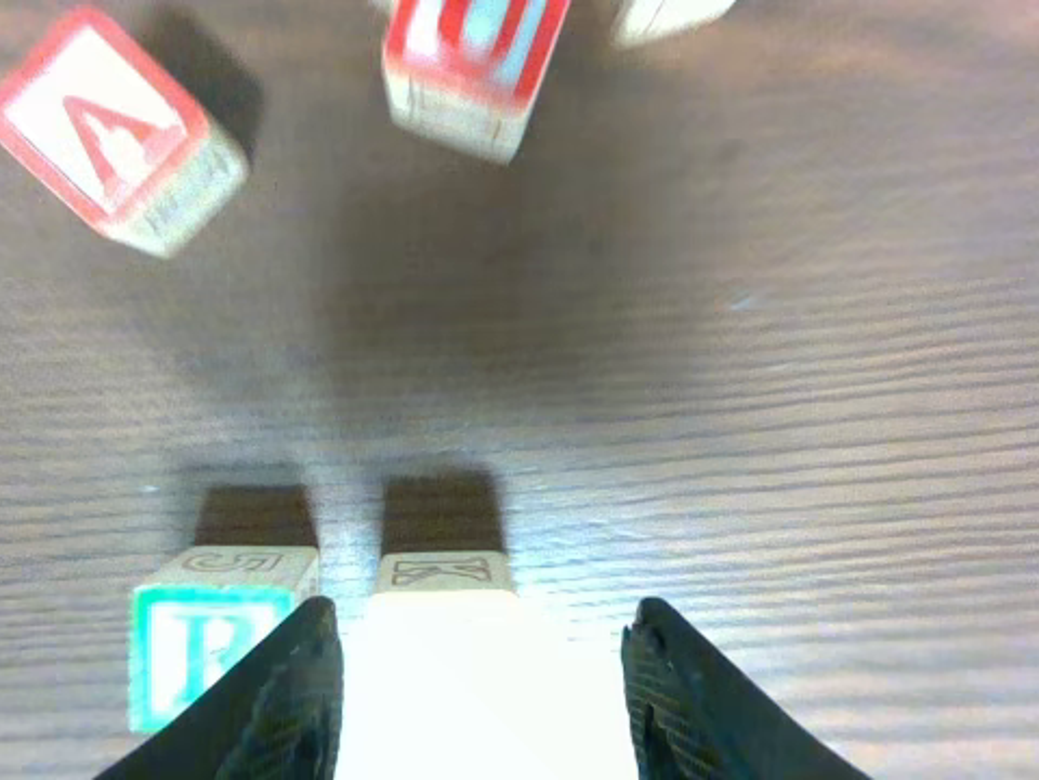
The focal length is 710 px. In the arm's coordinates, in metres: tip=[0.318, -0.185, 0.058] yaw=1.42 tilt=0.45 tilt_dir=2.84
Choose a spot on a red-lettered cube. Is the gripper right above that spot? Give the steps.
Red-lettered cube: at (98, 122)
Spot straight below the gripper: (451, 530)
Error right in the picture ≈ -0.067 m
Error up in the picture ≈ 0.082 m
Picture right, in the arm's axes = (cos(yaw), sin(yaw)) = (cos(1.42), sin(1.42)) = (0.150, 0.989)
Picture up, in the arm's axes = (-sin(yaw), cos(yaw)) = (-0.989, 0.150)
Move = error right * picture right + error up * picture up = -0.067 * (0.150, 0.989) + 0.082 * (-0.989, 0.150) = (-0.091, -0.054) m
New position = tip + move = (0.318, -0.185) + (-0.091, -0.054) = (0.227, -0.239) m
Length of the move = sqrt((-0.091)^2 + (-0.054)^2) = 0.106 m
Lined up (within 0.02 m)? 0.106 >= 0.02, so no
